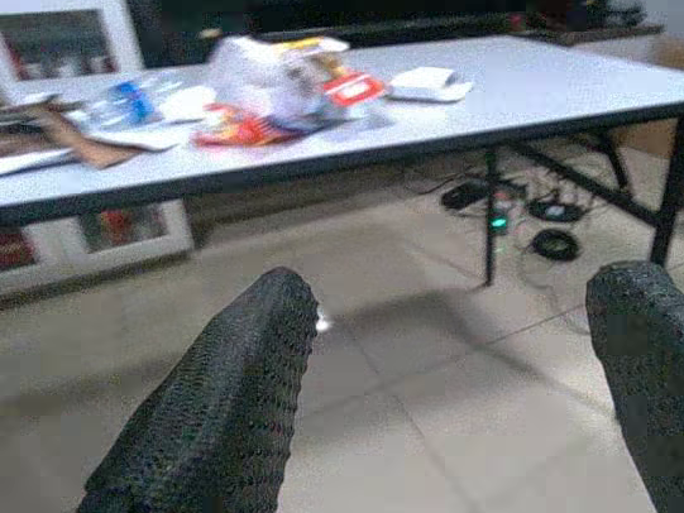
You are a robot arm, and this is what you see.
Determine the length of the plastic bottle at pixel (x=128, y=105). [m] 0.116 m
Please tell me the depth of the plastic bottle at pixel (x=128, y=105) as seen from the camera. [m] 0.641 m
